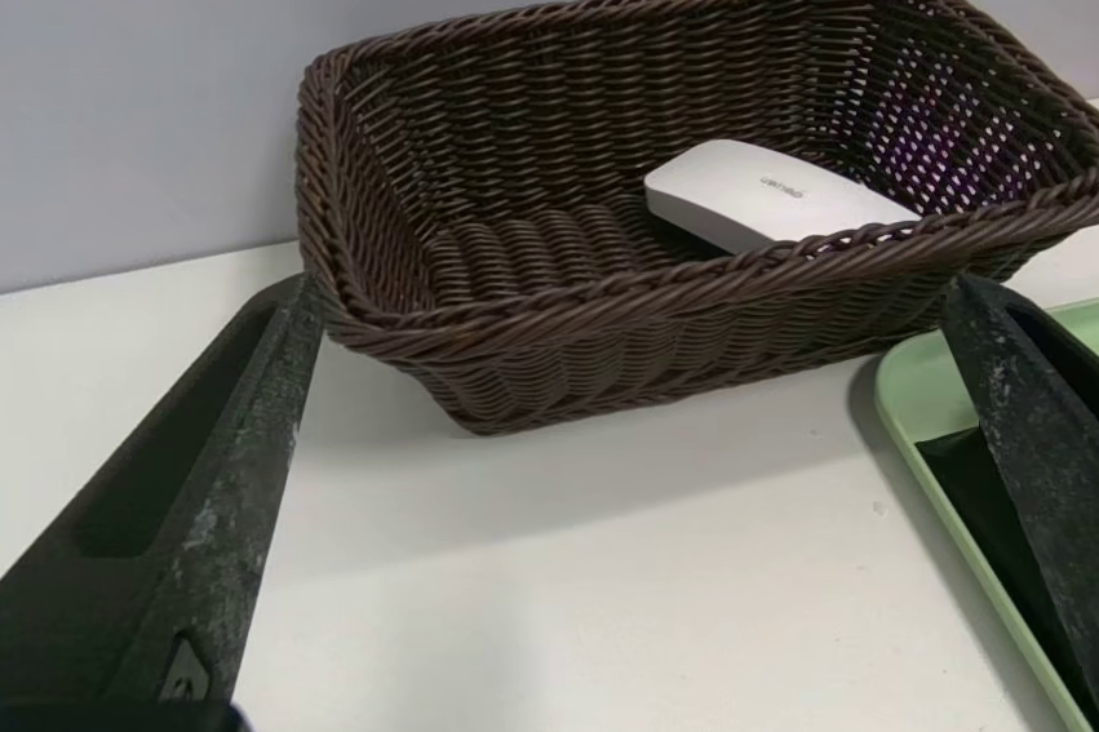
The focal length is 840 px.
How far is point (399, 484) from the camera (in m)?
0.338
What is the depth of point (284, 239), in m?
0.455
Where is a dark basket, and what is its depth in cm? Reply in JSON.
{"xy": [645, 313], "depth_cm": 26.4}
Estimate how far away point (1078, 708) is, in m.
0.253
